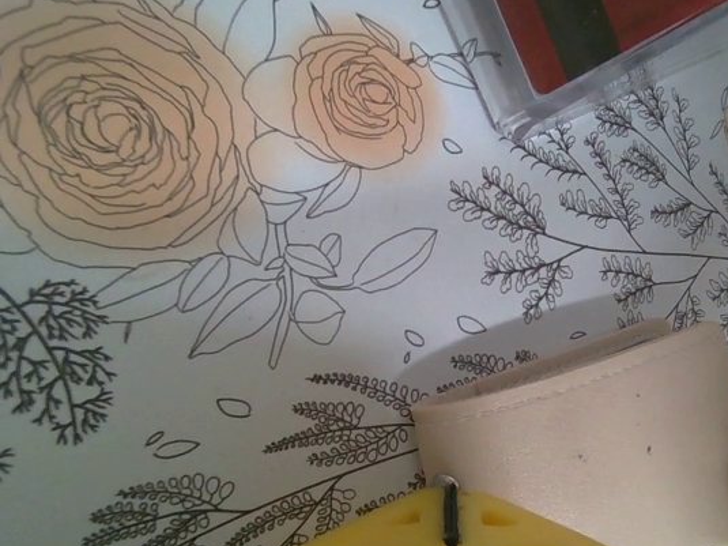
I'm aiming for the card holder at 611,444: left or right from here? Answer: right
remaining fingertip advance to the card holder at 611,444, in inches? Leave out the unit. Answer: 0.5
